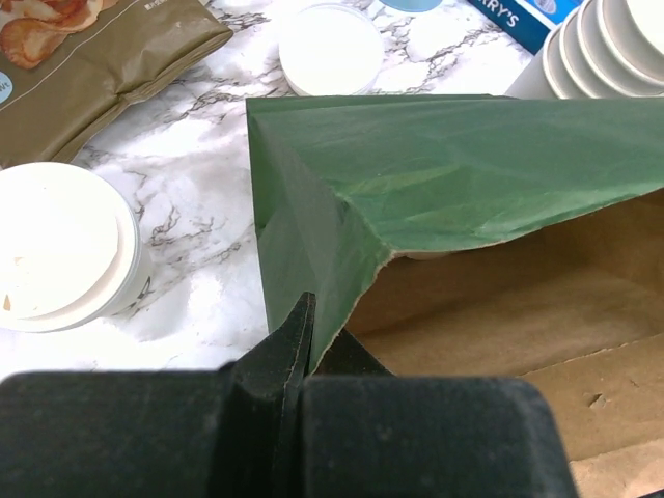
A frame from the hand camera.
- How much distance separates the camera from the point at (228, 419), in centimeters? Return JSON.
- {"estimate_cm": 3.9}
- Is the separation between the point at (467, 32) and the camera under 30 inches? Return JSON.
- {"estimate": true}
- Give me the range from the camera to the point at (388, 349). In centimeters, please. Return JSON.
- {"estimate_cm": 20.8}
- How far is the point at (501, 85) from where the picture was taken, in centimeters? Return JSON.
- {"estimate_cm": 42.7}
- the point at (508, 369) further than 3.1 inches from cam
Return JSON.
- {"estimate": true}
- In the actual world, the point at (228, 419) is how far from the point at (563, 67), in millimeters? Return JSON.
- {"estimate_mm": 337}
